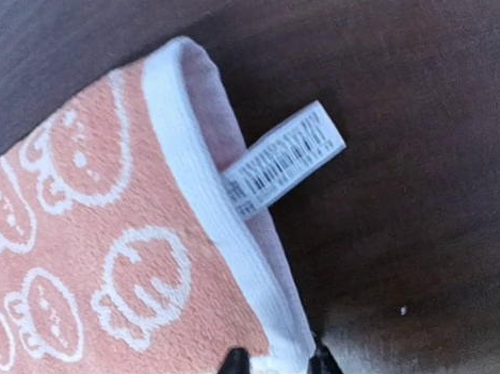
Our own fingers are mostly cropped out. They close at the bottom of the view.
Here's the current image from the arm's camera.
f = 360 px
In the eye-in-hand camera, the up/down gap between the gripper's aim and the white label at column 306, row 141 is 5.3cm up.
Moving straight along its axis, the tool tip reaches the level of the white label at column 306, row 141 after 3.4cm.
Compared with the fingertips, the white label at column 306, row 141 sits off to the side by 0.8cm right.
